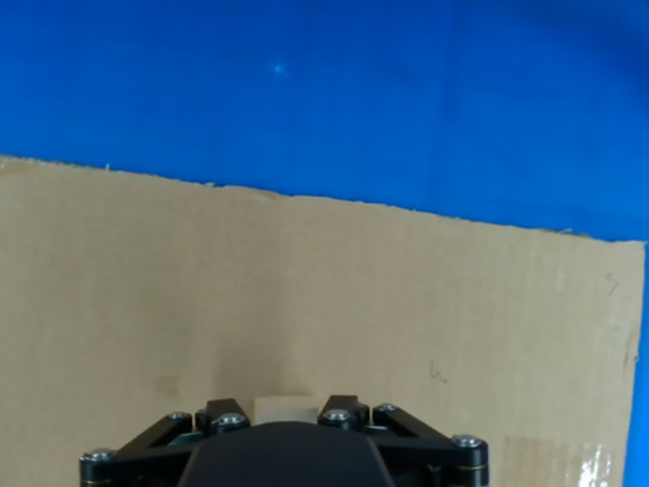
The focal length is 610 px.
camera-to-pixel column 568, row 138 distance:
33.8 cm.
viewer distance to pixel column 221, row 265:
31.4 cm.
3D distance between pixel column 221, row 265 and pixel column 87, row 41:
13.7 cm.
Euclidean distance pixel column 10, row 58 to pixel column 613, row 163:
32.3 cm.
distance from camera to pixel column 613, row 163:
33.9 cm.
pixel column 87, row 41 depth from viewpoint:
31.6 cm.
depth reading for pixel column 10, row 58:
31.1 cm.
